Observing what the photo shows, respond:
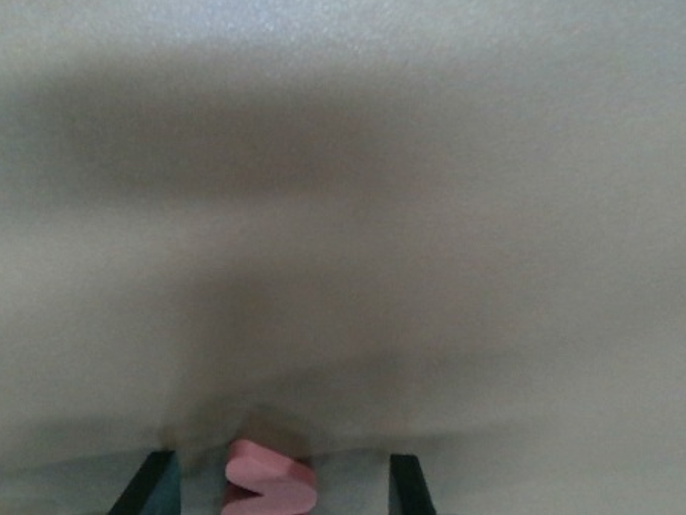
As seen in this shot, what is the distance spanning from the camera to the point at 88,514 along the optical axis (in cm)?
15.6

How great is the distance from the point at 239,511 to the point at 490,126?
11.3cm

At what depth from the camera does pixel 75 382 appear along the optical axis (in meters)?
0.144

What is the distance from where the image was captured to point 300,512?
0.155 m

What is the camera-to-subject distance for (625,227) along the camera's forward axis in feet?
0.469

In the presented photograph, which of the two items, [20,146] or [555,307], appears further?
[555,307]

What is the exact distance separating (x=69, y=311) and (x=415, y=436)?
93 mm

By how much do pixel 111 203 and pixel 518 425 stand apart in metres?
0.117

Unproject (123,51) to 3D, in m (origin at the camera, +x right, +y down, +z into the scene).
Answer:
(-0.046, -0.043, 0.122)

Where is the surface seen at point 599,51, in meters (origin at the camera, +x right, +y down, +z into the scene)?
(0.056, -0.045, 0.130)

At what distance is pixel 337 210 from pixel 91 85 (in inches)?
2.33

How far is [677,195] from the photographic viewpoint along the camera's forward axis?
0.141 meters

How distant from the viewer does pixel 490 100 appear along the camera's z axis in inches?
5.17

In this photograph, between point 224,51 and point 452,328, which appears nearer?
point 224,51

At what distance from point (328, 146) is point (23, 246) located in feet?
0.239

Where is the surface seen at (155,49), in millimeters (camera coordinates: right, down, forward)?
(-39, -43, 123)

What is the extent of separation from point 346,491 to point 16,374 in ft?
0.296

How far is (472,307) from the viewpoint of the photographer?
0.146m

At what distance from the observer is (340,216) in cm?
13.7

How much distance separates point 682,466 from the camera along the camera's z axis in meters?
0.166
